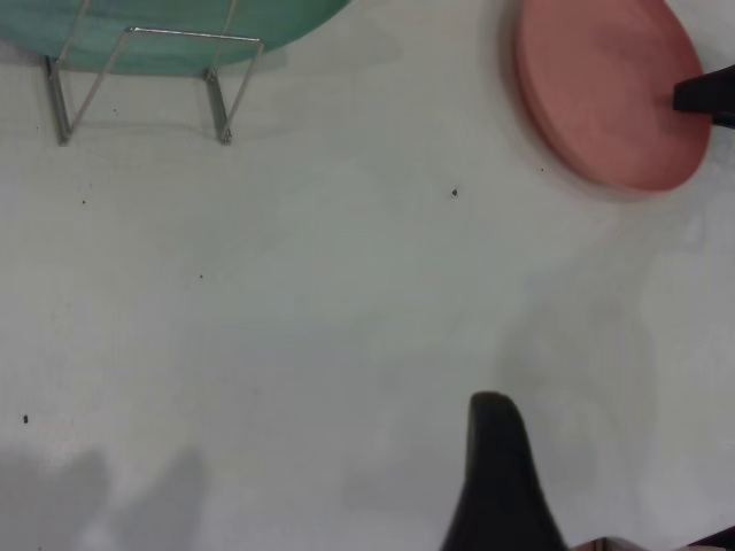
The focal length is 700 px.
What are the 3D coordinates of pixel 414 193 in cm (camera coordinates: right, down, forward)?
(1.8, -4.3, 33.2)

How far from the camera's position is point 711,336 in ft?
1.345

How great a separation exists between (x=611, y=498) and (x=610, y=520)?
11 mm

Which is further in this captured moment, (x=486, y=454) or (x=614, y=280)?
(x=614, y=280)

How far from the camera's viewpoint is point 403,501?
0.974 ft

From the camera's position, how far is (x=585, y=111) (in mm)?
394

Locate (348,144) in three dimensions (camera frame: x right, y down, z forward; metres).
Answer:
(-0.013, -0.064, 0.321)

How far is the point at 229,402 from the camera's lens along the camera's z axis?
0.272 m

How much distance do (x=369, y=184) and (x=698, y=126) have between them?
0.777 feet

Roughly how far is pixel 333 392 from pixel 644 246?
0.210 metres

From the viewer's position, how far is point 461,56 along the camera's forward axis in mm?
362

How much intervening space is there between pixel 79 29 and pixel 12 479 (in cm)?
15.4

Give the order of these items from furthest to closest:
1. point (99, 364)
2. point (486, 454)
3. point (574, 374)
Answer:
point (574, 374)
point (99, 364)
point (486, 454)

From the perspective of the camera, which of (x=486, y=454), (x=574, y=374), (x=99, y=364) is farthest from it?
(x=574, y=374)

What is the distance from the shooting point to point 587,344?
0.369 m

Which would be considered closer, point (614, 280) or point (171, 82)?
point (171, 82)

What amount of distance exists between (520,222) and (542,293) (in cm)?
3.8

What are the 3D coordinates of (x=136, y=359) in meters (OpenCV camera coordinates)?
(-0.089, 0.028, 0.262)

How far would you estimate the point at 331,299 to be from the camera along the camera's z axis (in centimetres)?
30.1

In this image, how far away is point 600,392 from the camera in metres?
0.368

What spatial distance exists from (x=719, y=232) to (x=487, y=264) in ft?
0.570

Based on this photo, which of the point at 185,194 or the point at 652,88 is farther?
the point at 652,88

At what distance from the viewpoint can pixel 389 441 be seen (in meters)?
0.299
